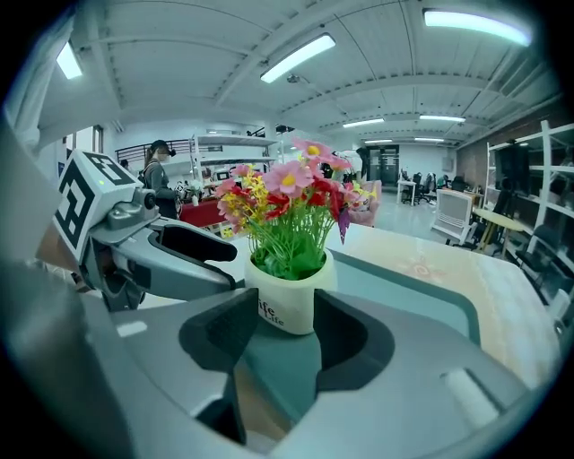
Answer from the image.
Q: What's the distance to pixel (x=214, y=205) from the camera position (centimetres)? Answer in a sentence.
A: Along the camera's viewing axis, pixel (x=214, y=205) is 146.7 cm out.
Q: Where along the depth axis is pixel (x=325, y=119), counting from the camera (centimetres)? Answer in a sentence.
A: From the lens, pixel (x=325, y=119) is about 378.3 cm away.
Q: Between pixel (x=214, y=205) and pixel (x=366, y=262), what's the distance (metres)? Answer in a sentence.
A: The distance from pixel (x=214, y=205) to pixel (x=366, y=262) is 1.622 m.
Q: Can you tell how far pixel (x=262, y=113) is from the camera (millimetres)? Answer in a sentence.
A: Pixel (x=262, y=113) has a depth from the camera of 2910 mm.
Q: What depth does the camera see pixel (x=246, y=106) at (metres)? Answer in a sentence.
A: From the lens, pixel (x=246, y=106) is about 2.575 m away.
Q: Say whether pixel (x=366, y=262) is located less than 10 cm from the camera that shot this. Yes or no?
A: no
